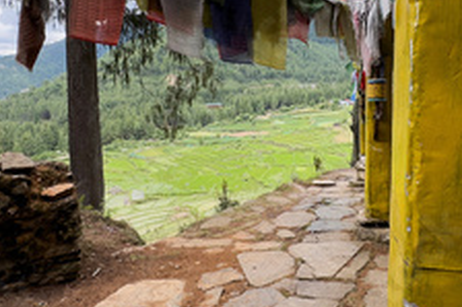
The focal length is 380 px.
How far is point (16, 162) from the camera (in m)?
4.057
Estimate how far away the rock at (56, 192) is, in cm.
405.3
